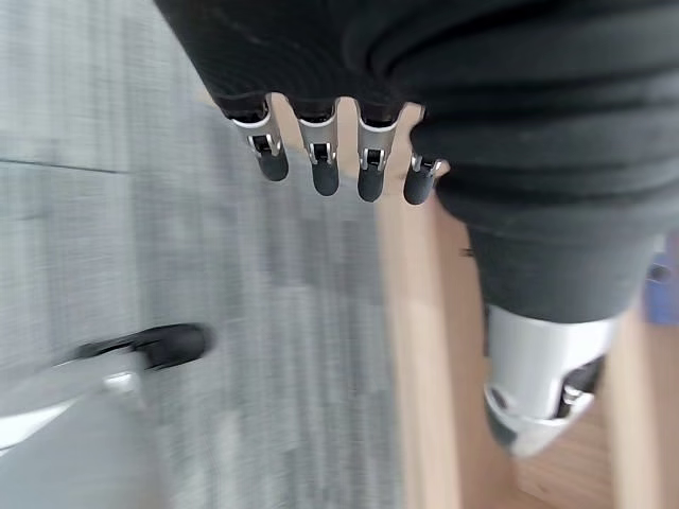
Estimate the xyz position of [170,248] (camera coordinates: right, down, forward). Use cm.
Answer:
(-29.3, -3.8, 55.3)

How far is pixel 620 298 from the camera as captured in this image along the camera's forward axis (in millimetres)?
60

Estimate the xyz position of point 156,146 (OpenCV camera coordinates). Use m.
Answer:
(-0.313, -0.204, 0.551)

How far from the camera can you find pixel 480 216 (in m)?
0.061

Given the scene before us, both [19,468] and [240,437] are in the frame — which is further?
[240,437]

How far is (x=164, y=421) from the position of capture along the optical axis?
21.14 inches

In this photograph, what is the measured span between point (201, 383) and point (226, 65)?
593 mm

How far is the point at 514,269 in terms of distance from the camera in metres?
0.062

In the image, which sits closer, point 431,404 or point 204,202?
point 204,202

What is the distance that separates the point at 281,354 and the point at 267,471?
0.693 feet

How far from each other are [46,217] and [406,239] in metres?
0.626

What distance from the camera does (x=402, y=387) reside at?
0.762 meters

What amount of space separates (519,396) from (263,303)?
0.592 m

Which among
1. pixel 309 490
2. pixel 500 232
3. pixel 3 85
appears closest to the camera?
pixel 500 232

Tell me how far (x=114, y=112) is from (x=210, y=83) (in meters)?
0.588

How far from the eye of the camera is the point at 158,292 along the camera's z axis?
0.541 meters

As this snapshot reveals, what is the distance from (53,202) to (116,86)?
204mm

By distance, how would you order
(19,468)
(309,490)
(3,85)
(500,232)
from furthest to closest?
(309,490), (3,85), (19,468), (500,232)

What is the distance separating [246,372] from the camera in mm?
610

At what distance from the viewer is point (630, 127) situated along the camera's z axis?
0.044 m

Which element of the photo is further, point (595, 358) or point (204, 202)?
point (204, 202)

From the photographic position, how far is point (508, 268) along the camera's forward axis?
0.062 meters

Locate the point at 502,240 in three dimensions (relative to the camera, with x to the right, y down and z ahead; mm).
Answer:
(28, -6, 61)
